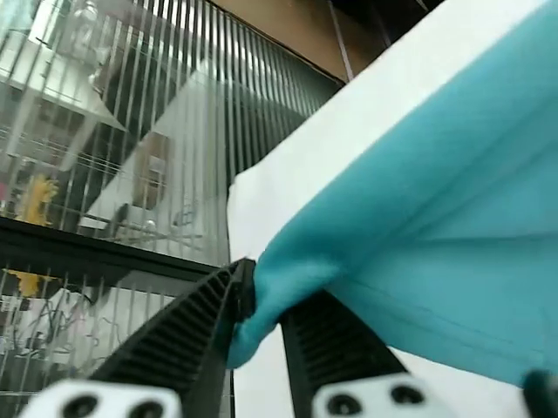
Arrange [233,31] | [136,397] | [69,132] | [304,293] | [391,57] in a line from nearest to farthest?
1. [136,397]
2. [304,293]
3. [391,57]
4. [69,132]
5. [233,31]

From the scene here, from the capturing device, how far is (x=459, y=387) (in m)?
0.35

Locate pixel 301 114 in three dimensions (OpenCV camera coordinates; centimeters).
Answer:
(9.1, -38.6, 159.6)

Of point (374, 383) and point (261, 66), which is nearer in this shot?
point (374, 383)

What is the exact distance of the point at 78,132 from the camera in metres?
0.90

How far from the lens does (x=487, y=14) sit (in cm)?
45.2

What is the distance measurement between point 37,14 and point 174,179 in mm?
511

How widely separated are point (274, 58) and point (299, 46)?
0.22 metres

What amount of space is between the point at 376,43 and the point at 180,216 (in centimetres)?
191.7

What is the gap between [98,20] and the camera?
3.542ft

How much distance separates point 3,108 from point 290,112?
3.218ft

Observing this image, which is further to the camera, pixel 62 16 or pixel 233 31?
pixel 233 31

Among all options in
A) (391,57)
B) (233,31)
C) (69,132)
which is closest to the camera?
(391,57)

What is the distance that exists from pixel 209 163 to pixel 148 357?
1.10m

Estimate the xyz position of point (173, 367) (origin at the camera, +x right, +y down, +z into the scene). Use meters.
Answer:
(-0.023, 0.034, 0.084)

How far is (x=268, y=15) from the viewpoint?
5.647 ft

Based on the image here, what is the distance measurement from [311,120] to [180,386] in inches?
24.17

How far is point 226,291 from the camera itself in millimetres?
111

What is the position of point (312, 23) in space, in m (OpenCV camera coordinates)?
(0.170, -0.936, 1.982)

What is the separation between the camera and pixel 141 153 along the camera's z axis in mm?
1005

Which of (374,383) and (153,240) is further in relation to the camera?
(153,240)

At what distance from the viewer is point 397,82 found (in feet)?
1.75

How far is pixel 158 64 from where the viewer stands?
3.847ft
